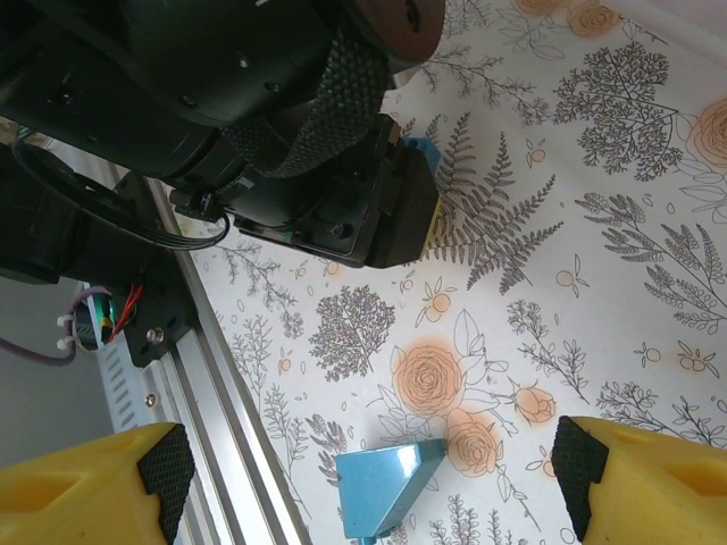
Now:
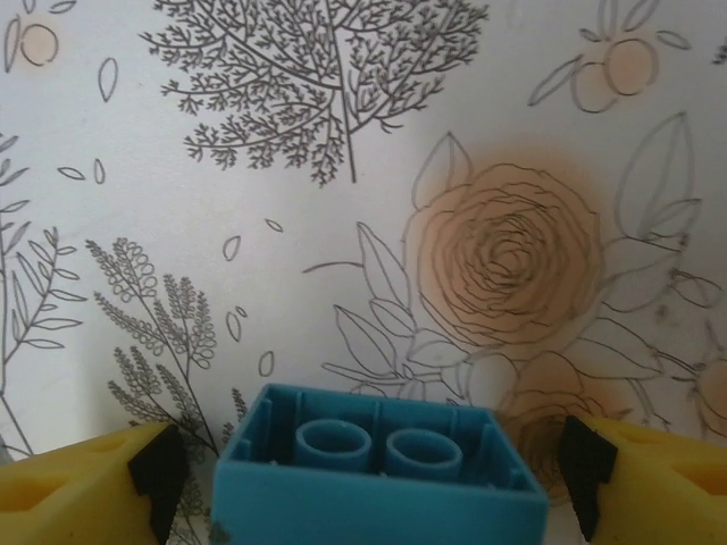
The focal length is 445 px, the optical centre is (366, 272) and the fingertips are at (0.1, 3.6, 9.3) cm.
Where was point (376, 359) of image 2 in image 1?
[396, 431]
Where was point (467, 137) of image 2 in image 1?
[401, 345]
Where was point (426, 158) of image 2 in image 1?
[391, 356]
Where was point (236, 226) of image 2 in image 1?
[344, 398]
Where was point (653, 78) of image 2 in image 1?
[450, 303]
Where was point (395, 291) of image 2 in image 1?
[395, 403]
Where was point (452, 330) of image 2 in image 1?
[417, 411]
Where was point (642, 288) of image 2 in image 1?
[477, 373]
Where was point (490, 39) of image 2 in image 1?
[397, 313]
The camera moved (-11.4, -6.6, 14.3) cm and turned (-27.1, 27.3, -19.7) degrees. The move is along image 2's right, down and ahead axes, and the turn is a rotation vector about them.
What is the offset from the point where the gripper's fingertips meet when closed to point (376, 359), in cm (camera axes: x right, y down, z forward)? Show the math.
In image 1: (396, 431)
Lens distortion: small
Without the rotation = (396, 431) rotated by (27.1, -27.3, 19.7) degrees = (155, 180)
Shift in x = 155 - 376 = -221 px
Pixels from centre = 155 - 366 = -211 px
Depth = (focal length · move right - pixels from centre · move ahead) / shift = (445 · (-11.4) - (-211) · 14.3) / (-221) = (-5073 - (-3017.3)) / (-221) = -2055.7 / (-221) = 9.3 cm
Right of the camera = (x - centre x) · depth / focal length = (376 - 366) · 9.3 / 445 = 0.2 cm
Down from the camera = (y - centre y) · depth / focal length = (359 - 272) · 9.3 / 445 = 1.8 cm
From the fingertips = (right, down, depth) - fingertips = (0.2, 1.8, 9.3) - (0.1, 3.6, 9.3) = (0.1, -1.8, 0.0) cm
Between the fingers? maybe
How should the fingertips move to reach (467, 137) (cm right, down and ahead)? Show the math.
In image 1: (401, 345)
Lens distortion: small
Without the rotation = (401, 345) rotated by (27.1, -27.3, 19.7) degrees = (185, 94)
Shift in x = 185 - 467 = -282 px
Pixels from centre = 185 - 366 = -181 px
Depth = (focal length · move right - pixels from centre · move ahead) / shift = (445 · (-11.4) - (-181) · 14.3) / (-282) = (-5073 - (-2588.3)) / (-282) = -2484.7 / (-282) = 8.8 cm
Right of the camera = (x - centre x) · depth / focal length = (467 - 366) · 8.8 / 445 = 2.0 cm
Down from the camera = (y - centre y) · depth / focal length = (137 - 272) · 8.8 / 445 = -2.7 cm
From the fingertips = (right, down, depth) - fingertips = (2.0, -2.7, 8.8) - (0.1, 3.6, 9.3) = (1.9, -6.3, -0.5) cm
Between the fingers? no
